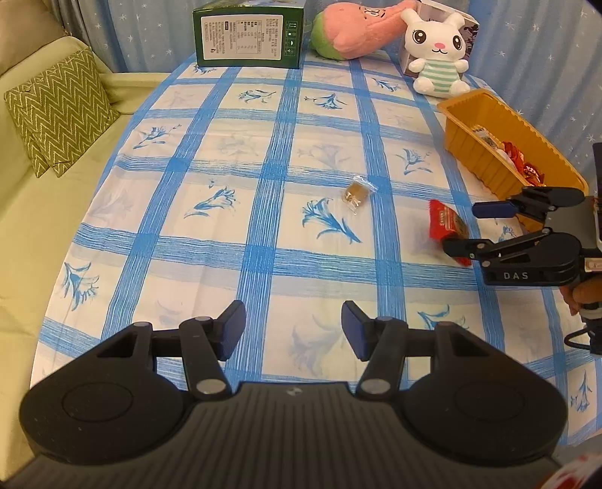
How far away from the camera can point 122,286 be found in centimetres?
22.3

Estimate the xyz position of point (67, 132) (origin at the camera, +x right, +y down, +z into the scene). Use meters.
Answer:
(-0.816, -0.380, 0.708)

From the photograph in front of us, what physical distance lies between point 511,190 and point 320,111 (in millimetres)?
290

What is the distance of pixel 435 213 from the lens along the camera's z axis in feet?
0.832

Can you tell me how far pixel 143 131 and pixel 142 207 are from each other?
0.483 feet

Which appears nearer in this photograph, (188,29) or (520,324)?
(520,324)

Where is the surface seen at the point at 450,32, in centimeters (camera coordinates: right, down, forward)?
(28.6, -37.6, 34.9)

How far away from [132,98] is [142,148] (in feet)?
2.752

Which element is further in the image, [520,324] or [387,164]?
[387,164]

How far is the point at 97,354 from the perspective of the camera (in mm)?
63

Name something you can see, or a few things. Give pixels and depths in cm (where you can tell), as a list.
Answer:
- white rabbit plush (436,49): 37.5 cm
- pink plush (358,32): 42.1 cm
- green sofa (22,225)
- zigzag cushion (60,112)
- green box (248,34): 40.3 cm
- blue-checked tablecloth (263,248): 25.6 cm

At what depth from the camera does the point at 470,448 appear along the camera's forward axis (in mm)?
35

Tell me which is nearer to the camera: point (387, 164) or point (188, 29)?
point (387, 164)

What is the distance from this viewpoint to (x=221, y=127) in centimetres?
34.8

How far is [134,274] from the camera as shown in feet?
0.755

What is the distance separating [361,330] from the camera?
0.334 ft

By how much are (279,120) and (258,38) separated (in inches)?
8.32

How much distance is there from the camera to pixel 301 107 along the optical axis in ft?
1.256
